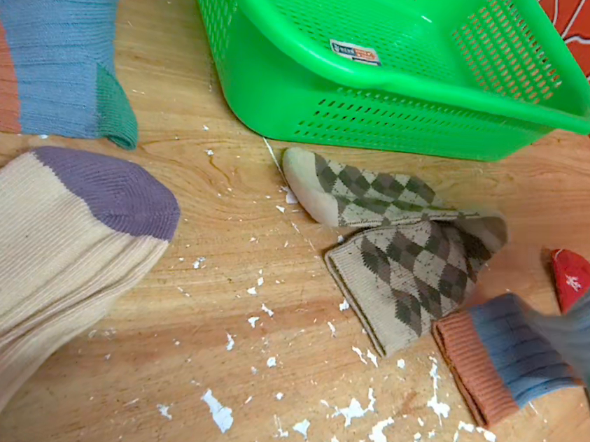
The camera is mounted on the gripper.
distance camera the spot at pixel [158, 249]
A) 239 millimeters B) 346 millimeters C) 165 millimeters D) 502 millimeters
A)
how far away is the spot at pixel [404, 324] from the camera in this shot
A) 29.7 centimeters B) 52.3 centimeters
A)
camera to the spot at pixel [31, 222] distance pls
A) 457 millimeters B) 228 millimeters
B)
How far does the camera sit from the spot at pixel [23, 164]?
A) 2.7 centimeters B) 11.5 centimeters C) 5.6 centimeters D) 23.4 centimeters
D)
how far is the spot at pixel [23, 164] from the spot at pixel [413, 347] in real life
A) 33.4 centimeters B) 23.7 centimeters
B)
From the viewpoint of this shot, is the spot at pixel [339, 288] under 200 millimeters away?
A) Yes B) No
B)
